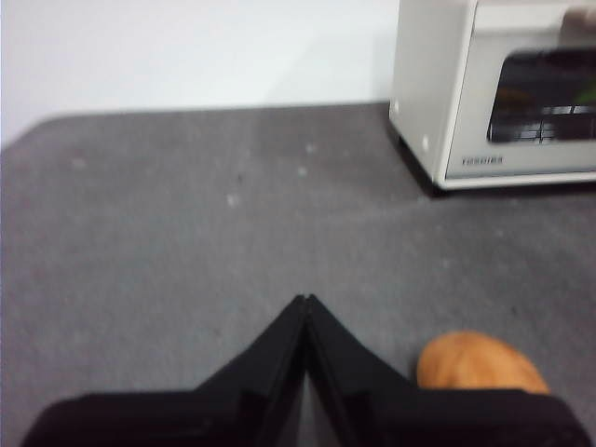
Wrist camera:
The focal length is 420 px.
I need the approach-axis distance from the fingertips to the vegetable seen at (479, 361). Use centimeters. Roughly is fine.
7 cm
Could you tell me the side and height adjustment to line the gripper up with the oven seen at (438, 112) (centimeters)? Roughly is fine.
13 cm to the right, then 3 cm up
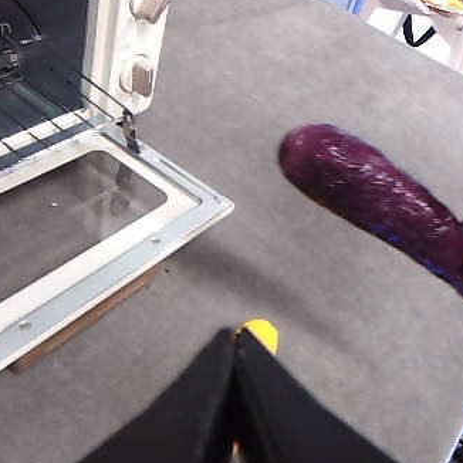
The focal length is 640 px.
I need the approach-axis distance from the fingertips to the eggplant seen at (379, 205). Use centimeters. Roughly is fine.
23 cm
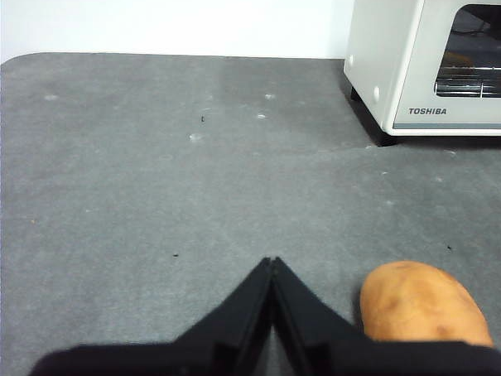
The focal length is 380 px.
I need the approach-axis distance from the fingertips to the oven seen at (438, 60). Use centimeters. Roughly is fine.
29 cm
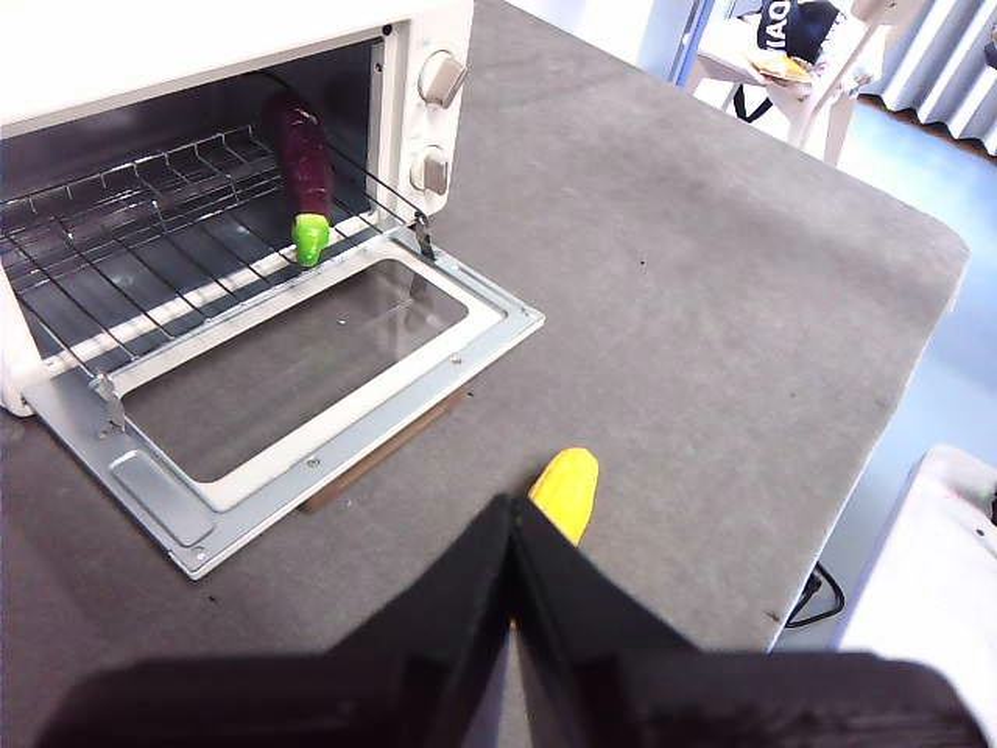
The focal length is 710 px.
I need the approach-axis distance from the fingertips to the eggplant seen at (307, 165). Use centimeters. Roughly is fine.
40 cm
